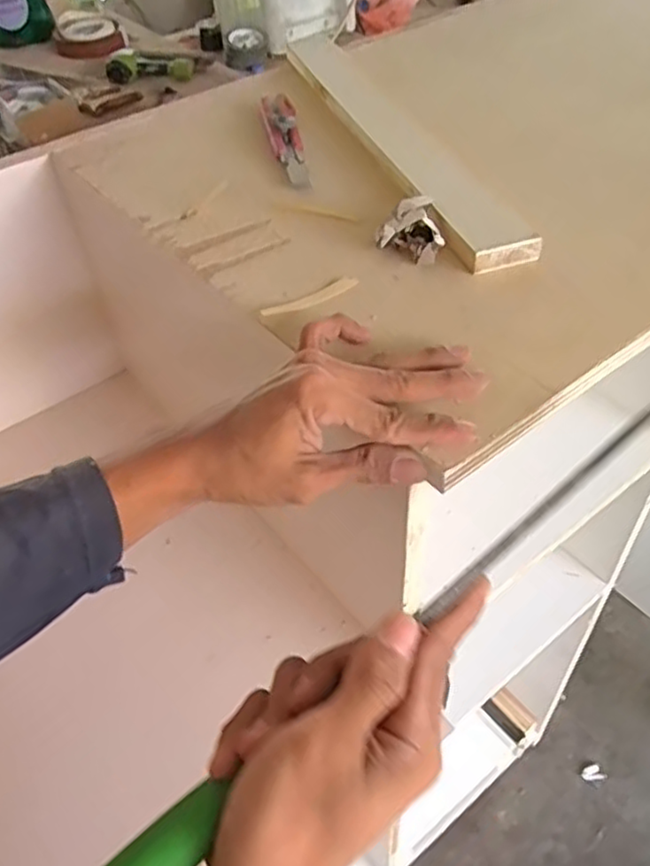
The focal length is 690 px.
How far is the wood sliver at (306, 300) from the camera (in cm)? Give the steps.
Edges: (262, 317), (357, 280)
Physical size across the line of sight ≈ 6.8 cm
Apparent size = √((357 - 262)² + (317 - 280)²) = 102 px
Depth = focal length × physical size / apparent size = 690 × 6.8 / 102 = 46.0 cm
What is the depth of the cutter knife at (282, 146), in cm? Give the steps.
Edges: (277, 94), (296, 188)
Physical size across the line of sight ≈ 8.5 cm
Apparent size = √((296 - 277)² + (188 - 94)²) = 96 px
Depth = focal length × physical size / apparent size = 690 × 8.5 / 96 = 61.1 cm
